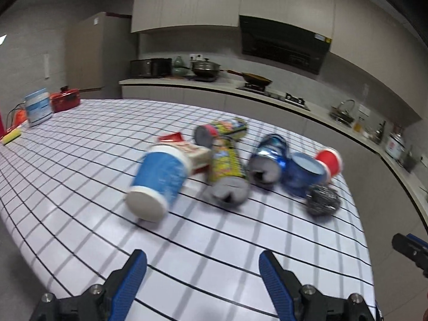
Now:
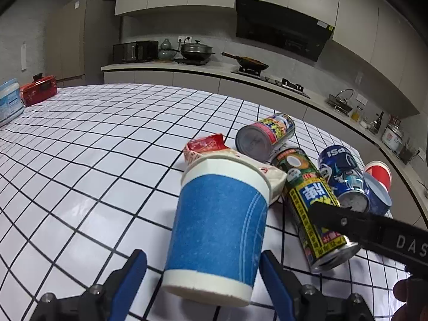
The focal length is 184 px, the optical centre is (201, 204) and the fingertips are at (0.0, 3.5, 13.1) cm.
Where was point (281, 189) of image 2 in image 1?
[207, 159]
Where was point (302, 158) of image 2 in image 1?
[223, 140]
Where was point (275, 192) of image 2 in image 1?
[197, 159]
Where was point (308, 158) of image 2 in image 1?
[231, 141]
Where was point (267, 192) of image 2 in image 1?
[184, 158]
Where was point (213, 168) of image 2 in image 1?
[157, 148]
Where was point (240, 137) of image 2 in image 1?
[196, 134]
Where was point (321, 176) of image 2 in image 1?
[233, 149]
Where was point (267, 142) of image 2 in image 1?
[209, 135]
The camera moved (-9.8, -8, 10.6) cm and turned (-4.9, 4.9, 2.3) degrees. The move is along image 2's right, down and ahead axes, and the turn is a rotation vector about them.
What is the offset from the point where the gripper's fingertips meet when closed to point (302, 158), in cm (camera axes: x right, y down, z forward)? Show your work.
Match in image 1: (223, 140)
Lens distortion: too large to triangulate
Depth ≈ 16.9 cm
Right of the camera ≈ 10.6 cm
Down from the camera ≈ -4.8 cm
From the fingertips = (right, down, depth) - fingertips = (10.6, -4.8, 16.9) - (0.0, 3.5, 13.1) = (10.6, -8.3, 3.8) cm
Between the fingers? no
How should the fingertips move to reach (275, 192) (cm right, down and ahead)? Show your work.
Match in image 1: (197, 159)
Lens distortion: small
Without the rotation = (197, 159) rotated by (4.9, -4.9, -2.3) degrees = (179, 142)
Disparity in x = 179 - 275 = -96 px
Pixels from centre = 179 - 201 = -22 px
Depth = (focal length × move right - pixels from centre × move ahead) / disparity = (184 × (-9.8) - (-22) × 10.6) / (-96) = (-1803.2 - (-233.2)) / (-96) = -1570 / (-96) = 16.4 cm
Right of the camera ≈ 7.0 cm
Down from the camera ≈ -1.1 cm
From the fingertips = (right, down, depth) - fingertips = (7.0, -1.1, 16.4) - (0.0, 3.5, 13.1) = (7.0, -4.6, 3.3) cm
Between the fingers? no
